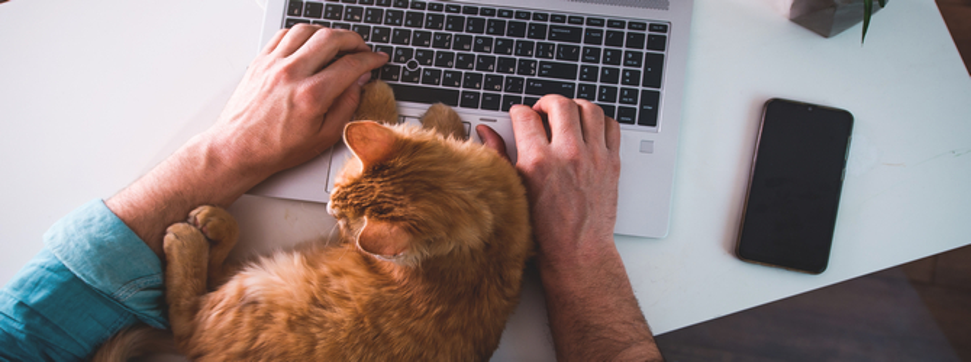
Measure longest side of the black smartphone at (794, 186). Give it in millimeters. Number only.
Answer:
148
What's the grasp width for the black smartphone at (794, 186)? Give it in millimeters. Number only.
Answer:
81
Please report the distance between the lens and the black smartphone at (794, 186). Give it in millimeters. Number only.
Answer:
470
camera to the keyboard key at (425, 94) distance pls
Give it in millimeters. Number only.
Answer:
491
